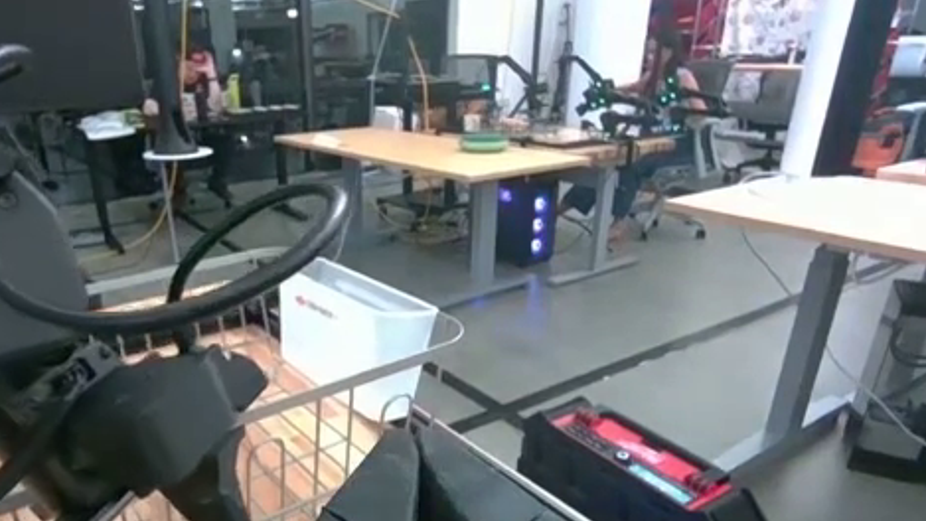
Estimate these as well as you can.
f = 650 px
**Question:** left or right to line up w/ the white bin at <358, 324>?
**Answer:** Left

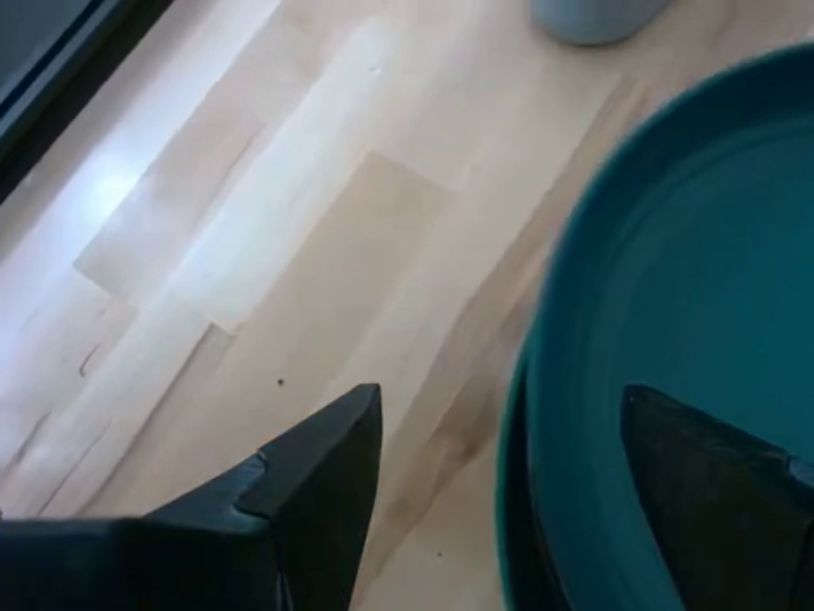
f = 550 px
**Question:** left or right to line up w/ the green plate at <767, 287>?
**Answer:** Right

